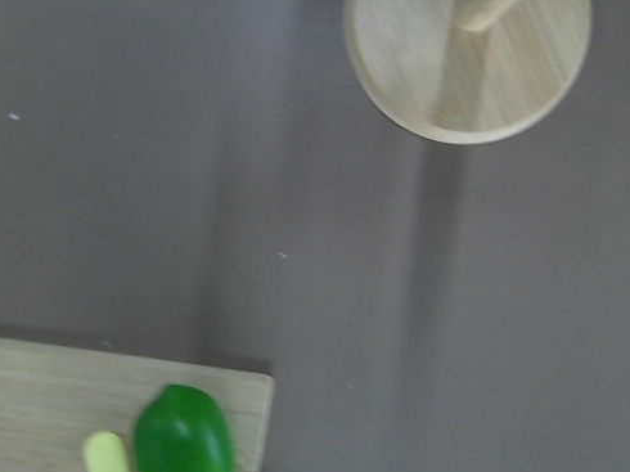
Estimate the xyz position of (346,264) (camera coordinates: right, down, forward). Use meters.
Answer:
(0.019, 0.017, 0.360)

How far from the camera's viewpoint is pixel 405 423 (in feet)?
1.19

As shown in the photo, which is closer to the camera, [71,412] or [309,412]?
[71,412]

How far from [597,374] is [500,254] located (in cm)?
9.7

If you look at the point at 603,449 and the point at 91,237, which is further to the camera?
the point at 603,449

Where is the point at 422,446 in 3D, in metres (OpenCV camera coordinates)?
(0.065, 0.129, 0.365)

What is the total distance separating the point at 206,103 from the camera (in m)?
0.35

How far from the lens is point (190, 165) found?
0.35 meters

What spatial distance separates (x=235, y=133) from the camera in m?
0.35

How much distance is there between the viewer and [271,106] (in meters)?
0.35

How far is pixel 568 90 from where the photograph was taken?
1.204ft

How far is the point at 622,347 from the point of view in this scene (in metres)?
0.37

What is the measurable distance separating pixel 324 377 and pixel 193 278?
9.9cm

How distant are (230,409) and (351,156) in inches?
6.60

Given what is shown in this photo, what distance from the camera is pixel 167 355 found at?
35.1cm

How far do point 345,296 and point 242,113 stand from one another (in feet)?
0.41

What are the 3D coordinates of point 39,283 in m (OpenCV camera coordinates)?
(-0.162, 0.028, 0.347)

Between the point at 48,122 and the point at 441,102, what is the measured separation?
0.23 metres

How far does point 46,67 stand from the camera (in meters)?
0.35

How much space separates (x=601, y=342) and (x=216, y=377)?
0.775 feet
